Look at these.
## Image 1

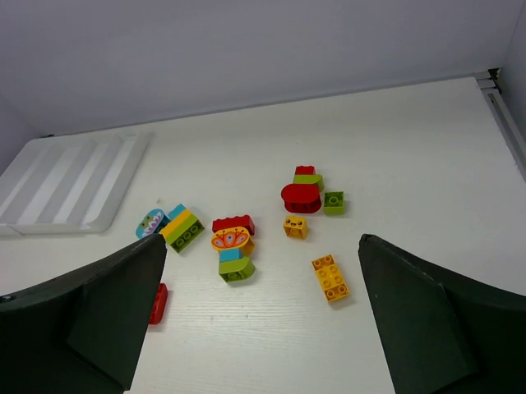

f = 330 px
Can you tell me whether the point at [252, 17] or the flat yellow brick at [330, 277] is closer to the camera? flat yellow brick at [330, 277]
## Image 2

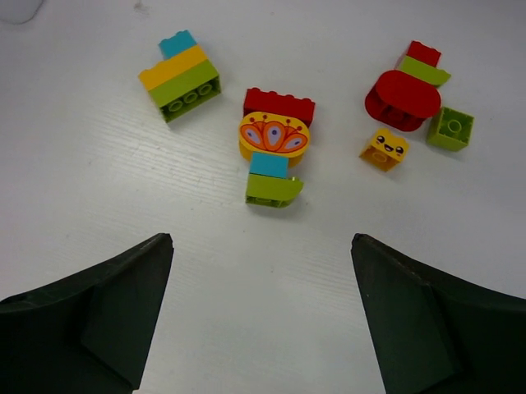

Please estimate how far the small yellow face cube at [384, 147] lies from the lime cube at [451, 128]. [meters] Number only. 0.085
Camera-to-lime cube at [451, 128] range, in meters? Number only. 0.310
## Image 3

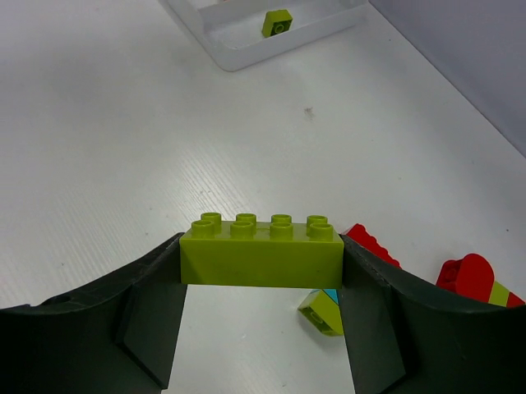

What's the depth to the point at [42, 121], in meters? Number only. 0.327
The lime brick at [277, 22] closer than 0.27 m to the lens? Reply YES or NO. NO.
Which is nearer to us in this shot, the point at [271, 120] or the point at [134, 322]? point at [134, 322]
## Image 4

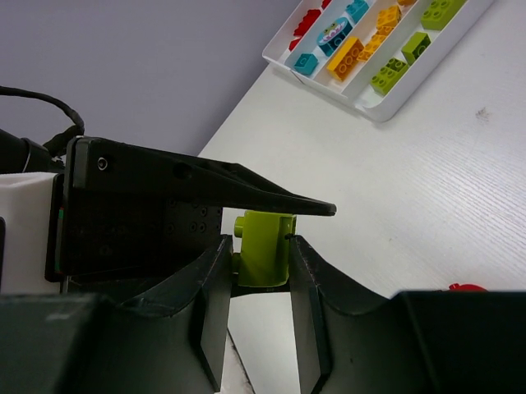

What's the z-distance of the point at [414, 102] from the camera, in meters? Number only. 0.432
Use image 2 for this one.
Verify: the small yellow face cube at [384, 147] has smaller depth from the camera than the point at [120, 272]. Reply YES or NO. NO.
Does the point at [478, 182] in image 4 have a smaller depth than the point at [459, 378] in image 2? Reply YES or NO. NO.
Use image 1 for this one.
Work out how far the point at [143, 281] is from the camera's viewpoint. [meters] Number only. 0.125
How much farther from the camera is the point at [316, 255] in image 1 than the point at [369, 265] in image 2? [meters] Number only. 0.357
